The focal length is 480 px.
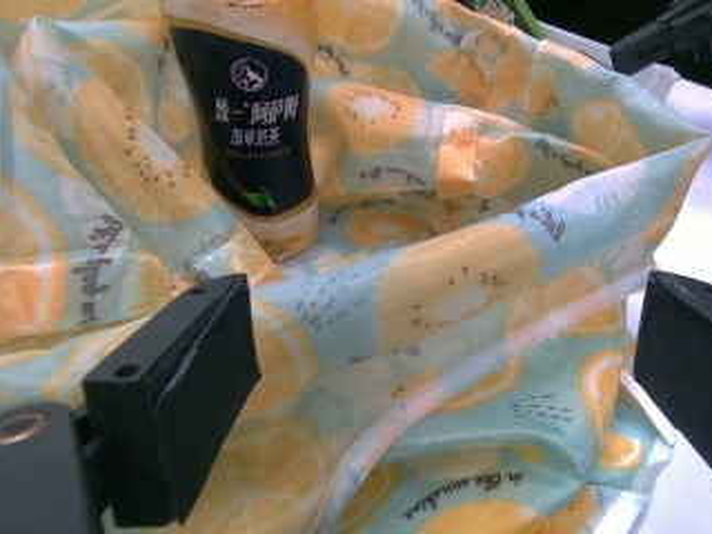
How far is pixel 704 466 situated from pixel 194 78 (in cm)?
25.9

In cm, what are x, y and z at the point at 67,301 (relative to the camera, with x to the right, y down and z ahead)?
(-6.5, 0.8, 11.5)

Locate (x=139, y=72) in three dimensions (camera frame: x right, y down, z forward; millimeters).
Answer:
(-80, -72, 186)

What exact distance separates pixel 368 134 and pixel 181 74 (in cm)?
8.3

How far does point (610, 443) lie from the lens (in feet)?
0.583

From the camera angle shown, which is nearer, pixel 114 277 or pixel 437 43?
pixel 114 277

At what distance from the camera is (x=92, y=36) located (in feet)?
0.572

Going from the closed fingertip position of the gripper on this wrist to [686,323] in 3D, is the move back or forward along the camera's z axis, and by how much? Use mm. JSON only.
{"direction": "back", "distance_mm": 33}

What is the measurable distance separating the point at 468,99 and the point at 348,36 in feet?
0.205

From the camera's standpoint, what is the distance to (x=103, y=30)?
0.580 ft

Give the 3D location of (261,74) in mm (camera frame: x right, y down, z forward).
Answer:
(-36, -74, 188)

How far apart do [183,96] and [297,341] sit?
0.148 meters

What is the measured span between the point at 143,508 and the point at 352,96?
19.8 centimetres

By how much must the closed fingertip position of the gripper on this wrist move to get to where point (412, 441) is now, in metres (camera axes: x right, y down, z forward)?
(-0.004, 0.041, 0.020)

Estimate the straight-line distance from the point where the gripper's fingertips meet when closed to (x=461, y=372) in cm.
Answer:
3.2

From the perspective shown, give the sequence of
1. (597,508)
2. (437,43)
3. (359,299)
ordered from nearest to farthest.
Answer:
(359,299)
(597,508)
(437,43)

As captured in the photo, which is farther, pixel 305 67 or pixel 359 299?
pixel 305 67

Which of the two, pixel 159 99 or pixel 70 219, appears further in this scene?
pixel 159 99

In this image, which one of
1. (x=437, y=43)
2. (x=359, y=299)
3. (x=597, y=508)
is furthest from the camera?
(x=437, y=43)

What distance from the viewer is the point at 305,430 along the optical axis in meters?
0.125

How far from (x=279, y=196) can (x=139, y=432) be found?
16.7 centimetres

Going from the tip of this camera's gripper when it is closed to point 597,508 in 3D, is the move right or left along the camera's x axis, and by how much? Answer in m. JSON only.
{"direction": "right", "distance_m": 0.065}

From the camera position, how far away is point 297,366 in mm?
92

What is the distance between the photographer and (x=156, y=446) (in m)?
0.066

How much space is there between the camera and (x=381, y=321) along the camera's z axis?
0.360 ft

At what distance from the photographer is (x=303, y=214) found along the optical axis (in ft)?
0.785

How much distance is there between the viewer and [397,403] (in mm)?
129
